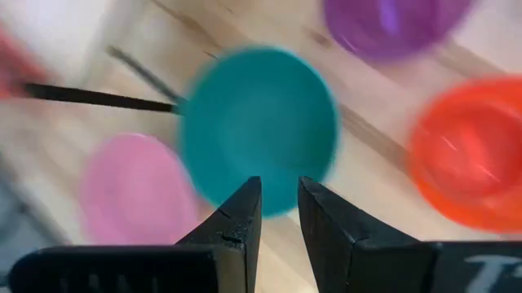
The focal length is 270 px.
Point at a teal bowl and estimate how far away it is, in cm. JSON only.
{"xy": [258, 130], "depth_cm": 29.0}
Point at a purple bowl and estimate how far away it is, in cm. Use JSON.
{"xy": [385, 29], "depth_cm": 24.7}
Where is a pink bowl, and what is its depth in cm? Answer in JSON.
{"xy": [139, 204], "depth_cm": 34.0}
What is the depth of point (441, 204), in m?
0.245
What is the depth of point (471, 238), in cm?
23.9
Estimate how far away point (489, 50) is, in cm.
22.5
